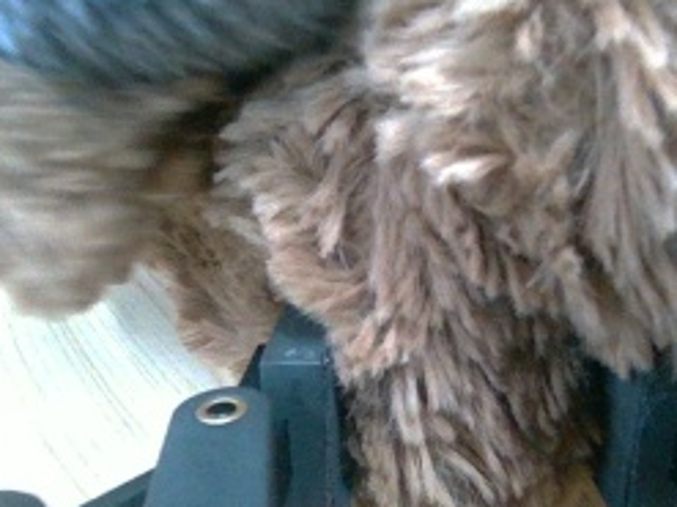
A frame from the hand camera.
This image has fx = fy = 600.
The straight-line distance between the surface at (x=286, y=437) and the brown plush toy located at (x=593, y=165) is 0.05 m.
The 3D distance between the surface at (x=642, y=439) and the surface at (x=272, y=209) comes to 0.06 m.
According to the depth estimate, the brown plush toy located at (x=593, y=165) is 0.06 m from the camera.
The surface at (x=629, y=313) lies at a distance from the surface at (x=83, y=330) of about 0.19 m.
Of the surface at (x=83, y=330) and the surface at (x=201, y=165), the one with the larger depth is the surface at (x=83, y=330).
